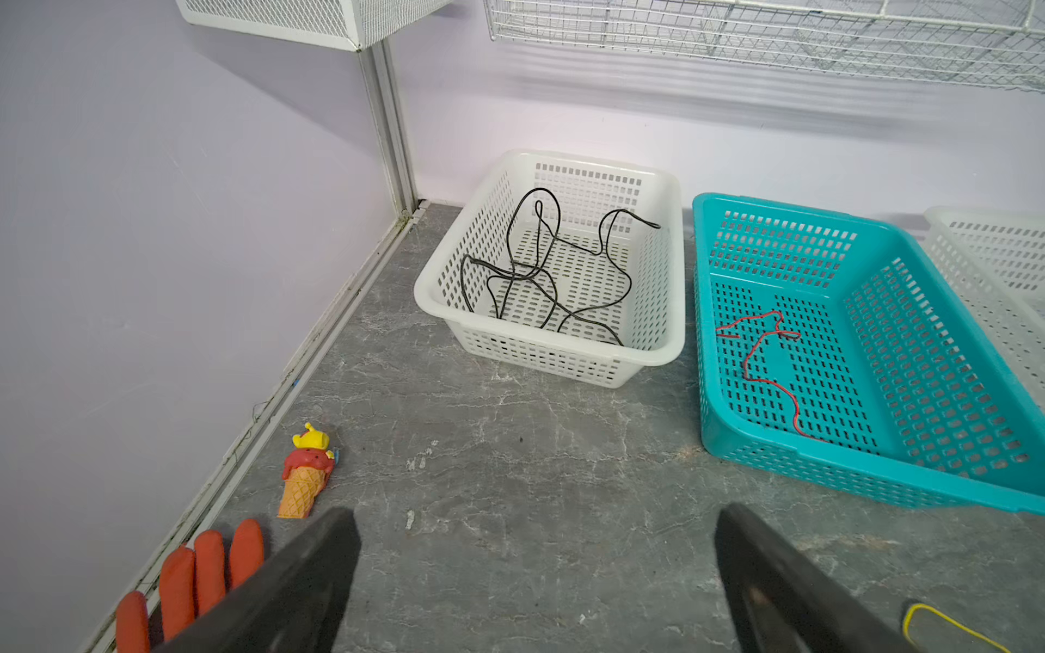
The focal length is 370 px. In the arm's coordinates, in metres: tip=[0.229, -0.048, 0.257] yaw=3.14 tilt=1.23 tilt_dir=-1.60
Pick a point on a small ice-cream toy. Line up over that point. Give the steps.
Small ice-cream toy: at (310, 461)
Spot straight below the gripper: (507, 644)
Gap right in the image ~ -0.176 m
Gap up in the image ~ 0.115 m
Image right, in the arm's axes = (cos(yaw), sin(yaw)) = (cos(3.14), sin(3.14)) = (-1.000, 0.002)
Image up, in the arm's axes = (-sin(yaw), cos(yaw)) = (-0.002, -1.000)
Move = gap right * image right + gap up * image up = -0.176 * (-1.000, 0.002) + 0.115 * (-0.002, -1.000) = (0.176, -0.115) m
New position = tip + move = (0.229, -0.048) + (0.176, -0.115) = (0.405, -0.163) m
Length of the move = sqrt(0.176**2 + (-0.115)**2) = 0.210 m
Lined up before moving (within 0.02 m)? 0.210 >= 0.02, so no
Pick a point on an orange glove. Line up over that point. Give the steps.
Orange glove: at (194, 570)
Spot straight below the gripper: (507, 644)
Gap right in the image ~ -0.245 m
Gap up in the image ~ 0.044 m
Image right, in the arm's axes = (cos(yaw), sin(yaw)) = (cos(3.14), sin(3.14)) = (-1.000, 0.002)
Image up, in the arm's axes = (-sin(yaw), cos(yaw)) = (-0.002, -1.000)
Move = gap right * image right + gap up * image up = -0.245 * (-1.000, 0.002) + 0.044 * (-0.002, -1.000) = (0.245, -0.044) m
New position = tip + move = (0.229, -0.048) + (0.245, -0.044) = (0.474, -0.092) m
Length of the move = sqrt(0.245**2 + (-0.044)**2) = 0.249 m
Lined up before moving (within 0.02 m)? 0.249 >= 0.02, so no
